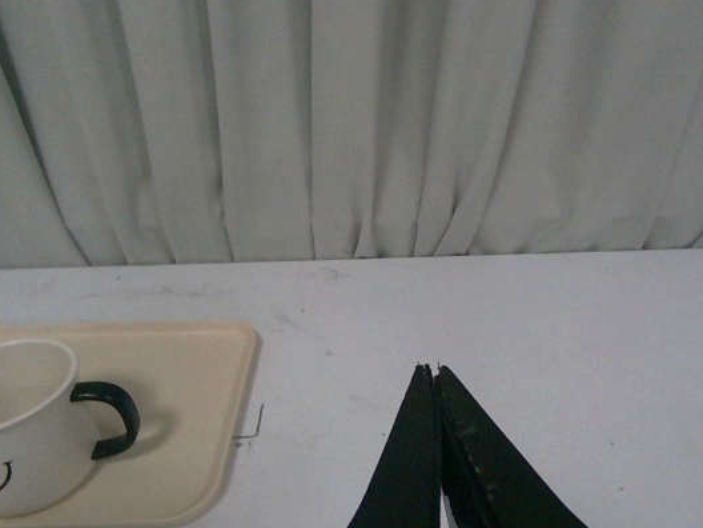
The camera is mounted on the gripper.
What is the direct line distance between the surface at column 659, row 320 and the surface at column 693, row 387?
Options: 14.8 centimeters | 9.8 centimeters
9.8 centimeters

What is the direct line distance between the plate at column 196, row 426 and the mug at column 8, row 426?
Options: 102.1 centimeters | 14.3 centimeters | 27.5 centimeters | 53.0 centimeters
14.3 centimeters

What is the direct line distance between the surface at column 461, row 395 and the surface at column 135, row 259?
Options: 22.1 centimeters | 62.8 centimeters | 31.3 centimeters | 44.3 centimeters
62.8 centimeters

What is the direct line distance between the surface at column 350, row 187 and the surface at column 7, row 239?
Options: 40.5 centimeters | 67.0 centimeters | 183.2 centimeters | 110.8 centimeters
40.5 centimeters

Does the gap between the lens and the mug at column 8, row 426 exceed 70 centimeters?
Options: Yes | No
No

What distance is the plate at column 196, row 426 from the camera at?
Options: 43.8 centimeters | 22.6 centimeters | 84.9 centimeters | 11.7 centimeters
43.8 centimeters

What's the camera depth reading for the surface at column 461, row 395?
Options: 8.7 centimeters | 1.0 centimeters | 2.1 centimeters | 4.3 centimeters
8.7 centimeters

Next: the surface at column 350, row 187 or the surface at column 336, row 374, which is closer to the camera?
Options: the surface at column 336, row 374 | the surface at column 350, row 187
the surface at column 336, row 374

